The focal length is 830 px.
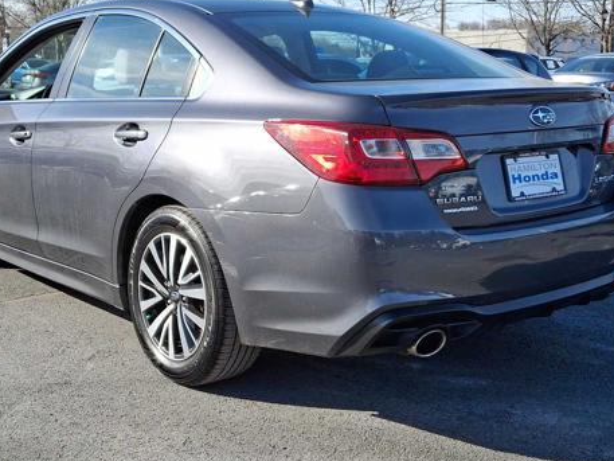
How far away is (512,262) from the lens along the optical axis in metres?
3.00

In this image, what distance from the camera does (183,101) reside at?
3.42 meters

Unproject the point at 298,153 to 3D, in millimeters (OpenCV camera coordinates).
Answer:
(-28, -269, 2902)

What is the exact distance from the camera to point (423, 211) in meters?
2.83

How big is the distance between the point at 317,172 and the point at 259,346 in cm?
72

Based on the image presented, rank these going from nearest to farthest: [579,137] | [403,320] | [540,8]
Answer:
[403,320]
[579,137]
[540,8]

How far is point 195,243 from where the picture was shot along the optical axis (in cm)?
323

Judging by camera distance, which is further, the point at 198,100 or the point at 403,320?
the point at 198,100

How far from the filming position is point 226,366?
131 inches

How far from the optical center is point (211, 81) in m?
3.36

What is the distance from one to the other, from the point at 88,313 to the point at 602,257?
264cm

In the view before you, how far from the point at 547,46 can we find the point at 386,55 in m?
49.0

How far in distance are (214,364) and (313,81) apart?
3.88ft

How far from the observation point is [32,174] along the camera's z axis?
4185 mm

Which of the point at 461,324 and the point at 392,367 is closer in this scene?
the point at 461,324

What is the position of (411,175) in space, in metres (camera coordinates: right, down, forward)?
(0.36, -0.19, 2.83)

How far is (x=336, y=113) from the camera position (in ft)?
9.42

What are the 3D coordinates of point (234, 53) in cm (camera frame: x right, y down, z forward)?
(-30, -72, 335)

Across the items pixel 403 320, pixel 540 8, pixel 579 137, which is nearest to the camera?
pixel 403 320

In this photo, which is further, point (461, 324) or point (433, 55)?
point (433, 55)

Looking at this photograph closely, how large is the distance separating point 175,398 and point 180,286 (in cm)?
45

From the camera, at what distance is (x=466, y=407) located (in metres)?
3.31

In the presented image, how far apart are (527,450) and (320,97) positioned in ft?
4.75
